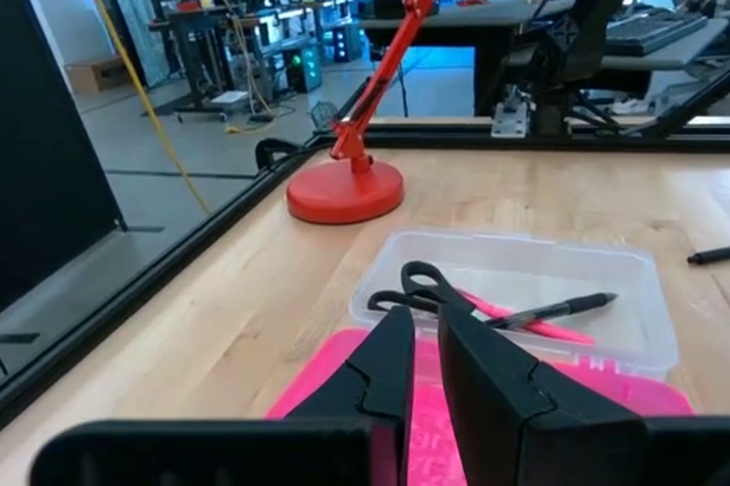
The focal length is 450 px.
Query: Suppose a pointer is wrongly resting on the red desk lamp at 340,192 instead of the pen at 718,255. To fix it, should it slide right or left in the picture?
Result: Right.
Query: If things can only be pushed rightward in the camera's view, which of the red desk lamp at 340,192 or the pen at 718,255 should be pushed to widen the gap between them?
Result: The pen.
